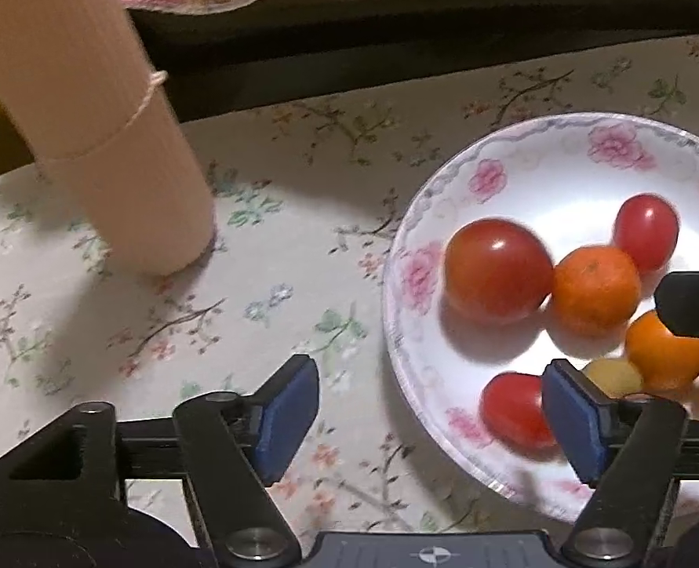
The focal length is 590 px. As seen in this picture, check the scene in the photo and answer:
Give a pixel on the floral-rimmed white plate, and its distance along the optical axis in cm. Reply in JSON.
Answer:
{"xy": [515, 165], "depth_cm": 25.2}

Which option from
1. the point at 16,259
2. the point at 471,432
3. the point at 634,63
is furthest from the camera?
the point at 16,259

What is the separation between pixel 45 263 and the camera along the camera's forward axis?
0.975 ft

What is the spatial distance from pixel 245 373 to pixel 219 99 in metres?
0.144

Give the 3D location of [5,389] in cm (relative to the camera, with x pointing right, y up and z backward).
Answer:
(-17.6, -5.6, -25.8)

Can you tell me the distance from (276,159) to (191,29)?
84 mm

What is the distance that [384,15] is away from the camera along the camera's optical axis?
0.270 m

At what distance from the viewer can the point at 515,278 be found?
0.675 ft

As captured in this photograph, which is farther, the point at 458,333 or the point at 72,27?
the point at 458,333

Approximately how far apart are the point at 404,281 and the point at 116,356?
14.1 centimetres

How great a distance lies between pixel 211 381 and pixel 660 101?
0.268 meters

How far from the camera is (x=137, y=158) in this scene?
8.61 inches

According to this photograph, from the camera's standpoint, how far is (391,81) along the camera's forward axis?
0.926 feet

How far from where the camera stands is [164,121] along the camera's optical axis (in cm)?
22.5

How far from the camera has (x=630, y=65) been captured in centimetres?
26.5

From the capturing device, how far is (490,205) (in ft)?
0.828

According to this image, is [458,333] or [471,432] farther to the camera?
[458,333]

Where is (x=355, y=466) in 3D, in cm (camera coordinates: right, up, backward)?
(0.1, -7.1, -22.0)
